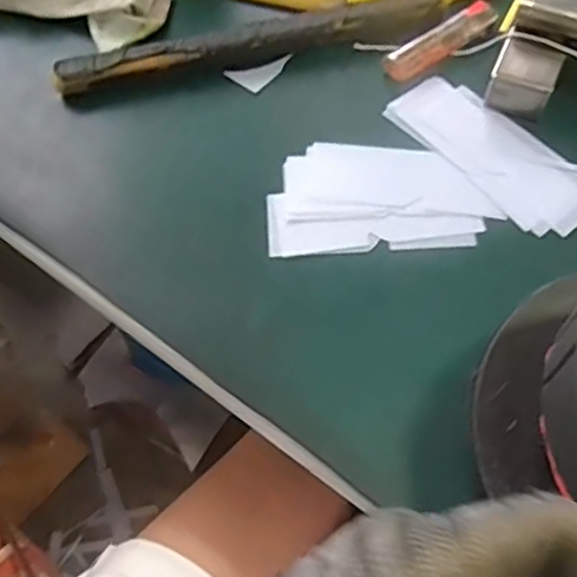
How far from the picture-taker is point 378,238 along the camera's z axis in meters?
0.410

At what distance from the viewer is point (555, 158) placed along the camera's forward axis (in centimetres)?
42.8

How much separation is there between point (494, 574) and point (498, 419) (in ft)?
0.635

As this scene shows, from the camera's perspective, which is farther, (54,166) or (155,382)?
(155,382)

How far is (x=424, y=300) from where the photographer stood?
1.299 feet

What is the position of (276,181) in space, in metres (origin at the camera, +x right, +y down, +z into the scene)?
(-0.007, -0.066, 0.428)

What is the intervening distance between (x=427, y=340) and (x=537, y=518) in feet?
0.731

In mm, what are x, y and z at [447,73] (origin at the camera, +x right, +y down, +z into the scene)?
(105, -141, 465)

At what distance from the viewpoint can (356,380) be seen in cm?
38.5

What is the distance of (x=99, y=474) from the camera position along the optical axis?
102.8cm

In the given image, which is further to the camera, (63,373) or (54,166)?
(63,373)

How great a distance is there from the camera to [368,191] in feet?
1.388

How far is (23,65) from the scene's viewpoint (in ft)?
1.597

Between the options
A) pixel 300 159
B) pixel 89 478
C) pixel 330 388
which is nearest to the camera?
pixel 330 388

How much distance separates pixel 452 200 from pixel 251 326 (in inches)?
5.56

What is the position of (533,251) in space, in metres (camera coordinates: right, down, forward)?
(0.140, -0.021, 0.403)

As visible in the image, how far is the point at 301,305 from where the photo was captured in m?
0.398

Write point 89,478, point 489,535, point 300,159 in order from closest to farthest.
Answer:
point 489,535 < point 300,159 < point 89,478

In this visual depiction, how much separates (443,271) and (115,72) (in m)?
0.247

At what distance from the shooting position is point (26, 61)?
1.600 feet

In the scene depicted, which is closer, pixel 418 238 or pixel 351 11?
pixel 418 238

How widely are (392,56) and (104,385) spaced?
777 mm

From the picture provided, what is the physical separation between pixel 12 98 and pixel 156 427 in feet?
2.224
